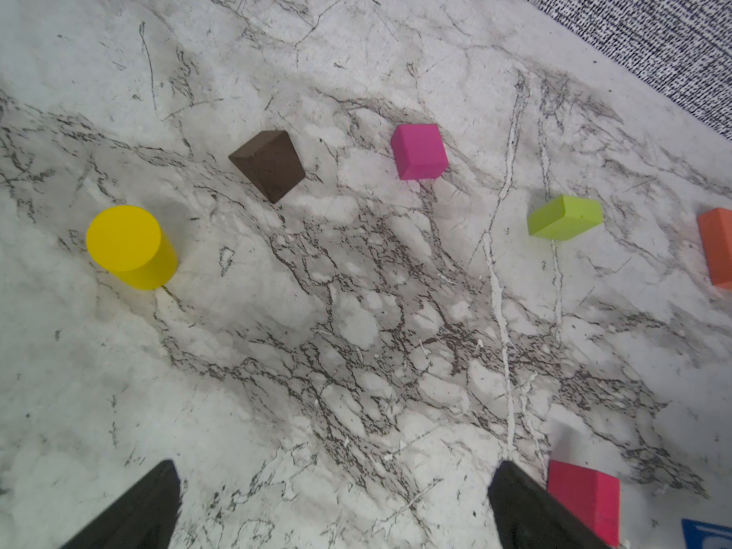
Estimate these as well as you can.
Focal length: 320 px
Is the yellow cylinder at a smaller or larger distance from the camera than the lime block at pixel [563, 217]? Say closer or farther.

closer

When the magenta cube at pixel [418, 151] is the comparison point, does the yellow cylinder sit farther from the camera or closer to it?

closer

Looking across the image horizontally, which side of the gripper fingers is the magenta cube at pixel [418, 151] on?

right

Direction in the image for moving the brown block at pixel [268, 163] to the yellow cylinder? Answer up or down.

down

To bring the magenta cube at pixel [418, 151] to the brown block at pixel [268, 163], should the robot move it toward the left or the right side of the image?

left

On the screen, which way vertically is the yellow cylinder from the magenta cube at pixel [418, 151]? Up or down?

down

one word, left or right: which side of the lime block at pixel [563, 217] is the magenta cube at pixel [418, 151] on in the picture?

left

